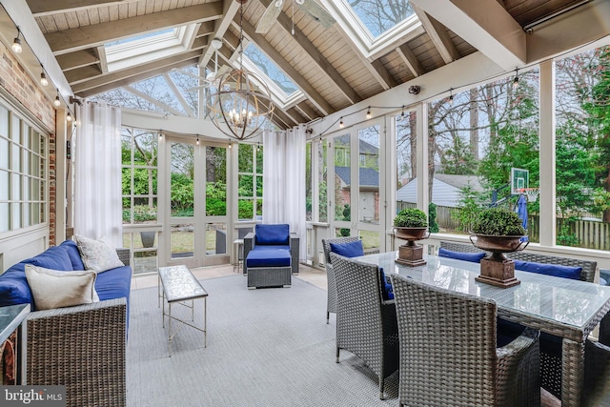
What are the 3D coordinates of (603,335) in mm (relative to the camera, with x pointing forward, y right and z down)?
(1785, 1846, 818)

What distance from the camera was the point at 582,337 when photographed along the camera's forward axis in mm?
1211

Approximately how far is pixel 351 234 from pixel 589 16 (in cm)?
366

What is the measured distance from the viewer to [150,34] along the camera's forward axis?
4195 mm

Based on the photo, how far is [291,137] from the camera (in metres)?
5.93

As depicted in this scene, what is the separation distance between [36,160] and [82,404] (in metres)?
2.93

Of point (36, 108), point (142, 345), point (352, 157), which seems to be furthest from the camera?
point (352, 157)

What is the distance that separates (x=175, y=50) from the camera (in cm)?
447

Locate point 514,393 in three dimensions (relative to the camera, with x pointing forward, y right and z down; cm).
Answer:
(137, 99, 90)

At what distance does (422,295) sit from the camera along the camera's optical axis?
1.44 m

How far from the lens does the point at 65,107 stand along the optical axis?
367 cm

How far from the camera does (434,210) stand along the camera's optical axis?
3785 millimetres

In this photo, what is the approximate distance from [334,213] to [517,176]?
288cm

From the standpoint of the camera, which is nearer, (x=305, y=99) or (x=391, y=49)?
(x=391, y=49)

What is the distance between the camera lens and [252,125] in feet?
19.1

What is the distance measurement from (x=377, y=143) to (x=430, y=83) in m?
1.11

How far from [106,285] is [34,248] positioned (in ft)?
3.70

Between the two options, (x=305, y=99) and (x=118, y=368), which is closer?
(x=118, y=368)

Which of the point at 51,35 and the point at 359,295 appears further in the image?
the point at 51,35

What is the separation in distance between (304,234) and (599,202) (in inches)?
163

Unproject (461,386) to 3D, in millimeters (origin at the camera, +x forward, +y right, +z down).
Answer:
(1373, 745, 869)

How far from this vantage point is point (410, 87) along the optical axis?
12.6 ft

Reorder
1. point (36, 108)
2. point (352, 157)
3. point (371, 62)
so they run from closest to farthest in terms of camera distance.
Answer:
1. point (36, 108)
2. point (371, 62)
3. point (352, 157)
